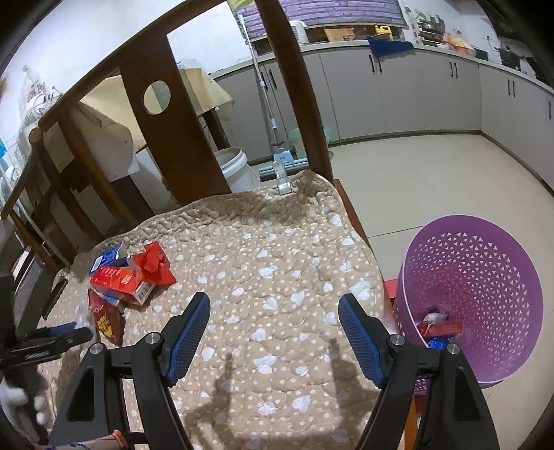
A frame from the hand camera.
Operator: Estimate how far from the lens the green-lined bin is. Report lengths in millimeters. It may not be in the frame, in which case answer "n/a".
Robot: n/a
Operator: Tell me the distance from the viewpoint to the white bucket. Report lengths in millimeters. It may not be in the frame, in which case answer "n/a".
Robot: 840 millimeters
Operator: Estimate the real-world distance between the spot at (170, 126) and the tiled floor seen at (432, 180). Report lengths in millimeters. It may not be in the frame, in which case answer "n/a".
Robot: 1179 millimeters
